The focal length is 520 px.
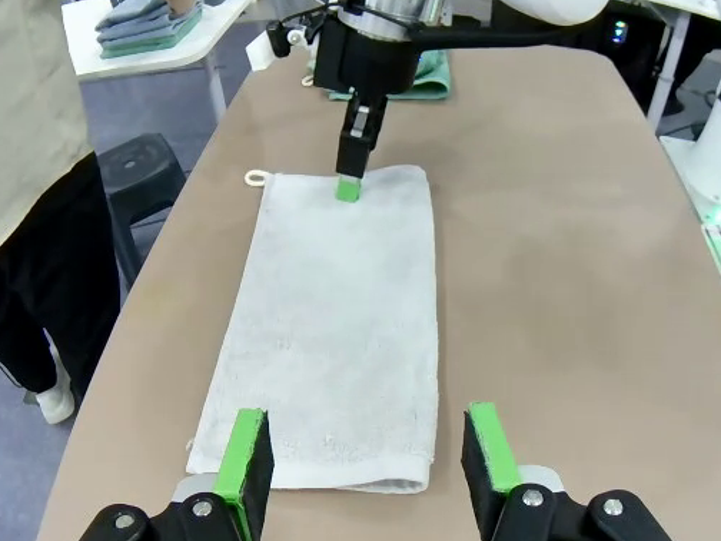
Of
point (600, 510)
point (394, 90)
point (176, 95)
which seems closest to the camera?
point (600, 510)

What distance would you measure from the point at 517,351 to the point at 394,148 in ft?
0.989

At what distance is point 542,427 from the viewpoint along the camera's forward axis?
364 mm

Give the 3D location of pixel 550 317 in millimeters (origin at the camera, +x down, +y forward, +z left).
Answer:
(40, 433, -166)

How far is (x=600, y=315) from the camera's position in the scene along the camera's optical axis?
0.430 meters

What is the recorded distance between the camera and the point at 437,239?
501mm

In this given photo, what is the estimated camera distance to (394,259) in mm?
483

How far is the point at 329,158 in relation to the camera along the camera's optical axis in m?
0.600

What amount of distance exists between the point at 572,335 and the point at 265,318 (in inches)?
10.49

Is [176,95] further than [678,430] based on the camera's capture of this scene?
Yes

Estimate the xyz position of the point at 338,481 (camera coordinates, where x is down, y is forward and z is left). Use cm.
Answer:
(14.8, 34.4, 1.6)

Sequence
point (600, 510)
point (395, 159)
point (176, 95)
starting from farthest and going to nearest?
point (176, 95) > point (395, 159) > point (600, 510)

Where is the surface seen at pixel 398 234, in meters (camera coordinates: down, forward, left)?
(-0.036, 0.506, -0.037)

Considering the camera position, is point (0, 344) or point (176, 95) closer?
point (0, 344)

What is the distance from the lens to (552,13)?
0.346 meters

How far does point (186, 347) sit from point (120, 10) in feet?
2.606

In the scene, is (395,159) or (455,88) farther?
(455,88)

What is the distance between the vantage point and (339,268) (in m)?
0.478

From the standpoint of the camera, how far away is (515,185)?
21.82 inches

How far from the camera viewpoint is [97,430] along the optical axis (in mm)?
375

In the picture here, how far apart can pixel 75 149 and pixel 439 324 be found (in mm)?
563

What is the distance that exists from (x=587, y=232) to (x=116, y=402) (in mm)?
475

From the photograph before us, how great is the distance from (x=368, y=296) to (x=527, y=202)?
0.212 m
